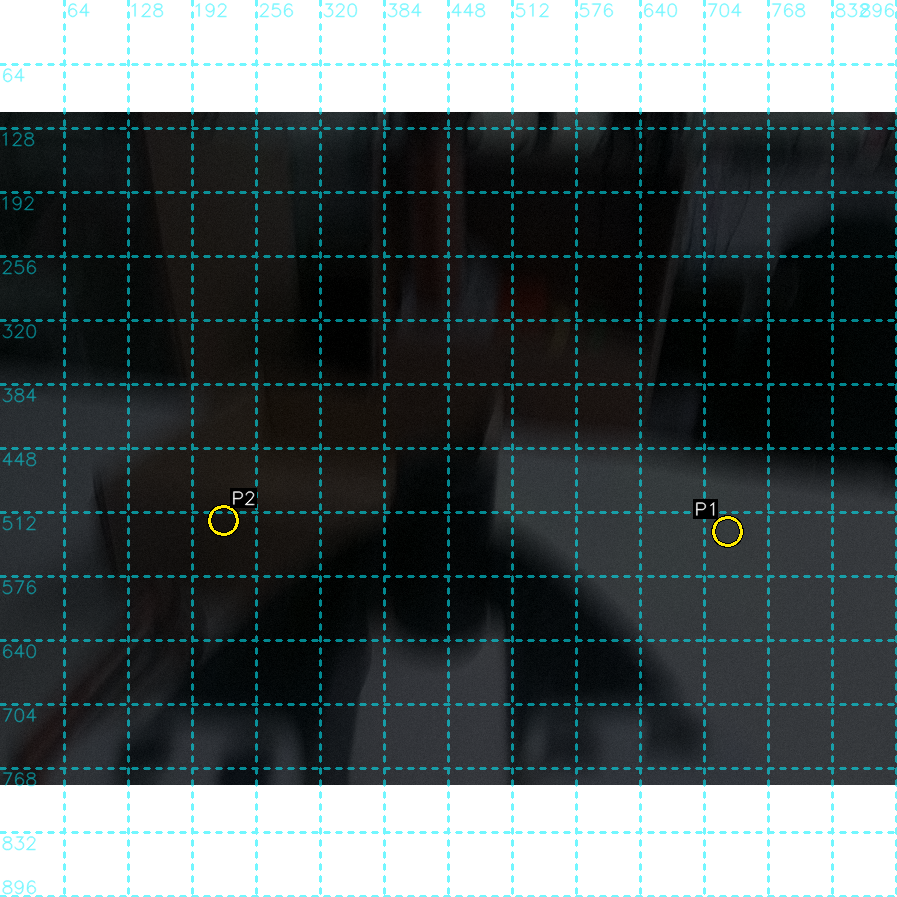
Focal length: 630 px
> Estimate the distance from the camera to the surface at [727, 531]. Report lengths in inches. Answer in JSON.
{"answer_in": 14.1}
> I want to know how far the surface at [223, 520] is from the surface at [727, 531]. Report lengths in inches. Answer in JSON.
{"answer_in": 10.6}
